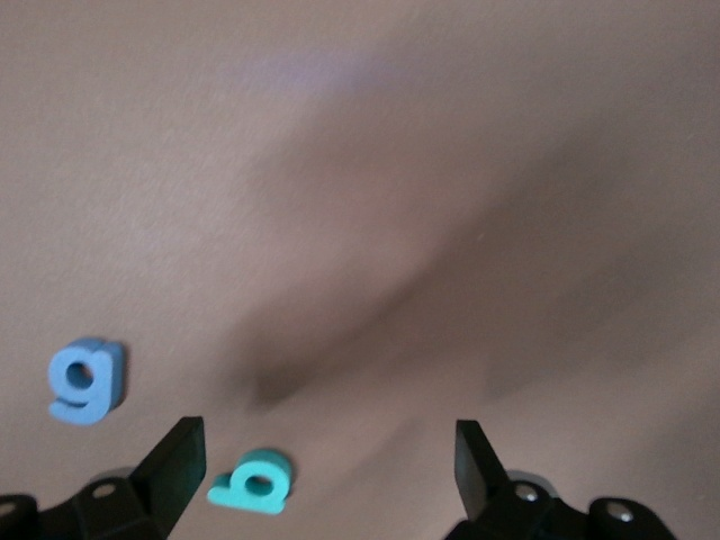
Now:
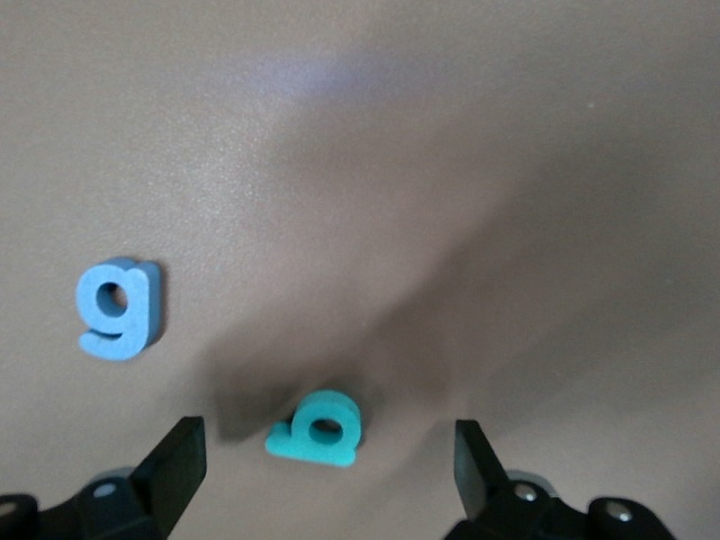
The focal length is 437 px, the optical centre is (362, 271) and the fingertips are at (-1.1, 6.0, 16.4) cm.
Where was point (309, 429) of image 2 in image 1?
[245, 483]
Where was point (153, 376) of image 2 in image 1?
[113, 434]
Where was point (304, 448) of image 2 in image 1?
[240, 498]
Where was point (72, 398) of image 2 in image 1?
[40, 452]
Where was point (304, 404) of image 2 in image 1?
[242, 462]
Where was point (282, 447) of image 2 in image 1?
[222, 497]
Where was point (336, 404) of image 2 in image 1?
[270, 463]
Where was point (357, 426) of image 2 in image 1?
[286, 482]
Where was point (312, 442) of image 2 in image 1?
[247, 494]
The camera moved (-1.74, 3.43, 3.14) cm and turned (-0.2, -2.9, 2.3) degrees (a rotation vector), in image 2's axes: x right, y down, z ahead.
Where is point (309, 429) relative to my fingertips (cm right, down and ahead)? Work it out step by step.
Same point in image 1: (245, 483)
Lens distortion: small
Corrected for the turn = (245, 483) rotated by (0.2, 2.9, -2.3) degrees = (277, 483)
Parallax in y = 483 - 429 = 54 px
Pixels from centre = 483 - 271 = 212 px
Depth = (focal length * move down - pixels from centre * move ahead) / parallax = (437 * 3.43 - 212 * 3.14) / 54 = (1498.91 - 665.68) / 54 = 833.23 / 54 = 15.4 cm
Right of the camera = (x - centre x) * depth / focal length = (309 - 362) * 15.4 / 437 = -1.9 cm
Down from the camera = (y - centre y) * depth / focal length = (429 - 271) * 15.4 / 437 = 5.6 cm
Offset = (right, down, depth) - fingertips = (-1.9, 5.6, 15.4) - (-1.1, 6.0, 16.4) = (-0.8, -0.4, -1.0) cm
Would the fingertips close on that exact spot? yes
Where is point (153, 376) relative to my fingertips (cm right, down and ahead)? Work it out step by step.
Same point in image 1: (113, 434)
Lens distortion: small
Corrected for the turn = (113, 434) rotated by (0.2, 2.9, -2.3) degrees = (148, 437)
Parallax in y = 437 - 376 = 61 px
Pixels from centre = 437 - 271 = 166 px
Depth = (focal length * move down - pixels from centre * move ahead) / parallax = (437 * 3.43 - 166 * 3.14) / 61 = (1498.91 - 521.24) / 61 = 977.67 / 61 = 16.0 cm
Right of the camera = (x - centre x) * depth / focal length = (153 - 362) * 16.0 / 437 = -7.7 cm
Down from the camera = (y - centre y) * depth / focal length = (376 - 271) * 16.0 / 437 = 3.8 cm
Offset = (right, down, depth) - fingertips = (-7.7, 3.8, 16.0) - (-1.1, 6.0, 16.4) = (-6.6, -2.2, -0.4) cm
Would the fingertips close on that exact spot? no
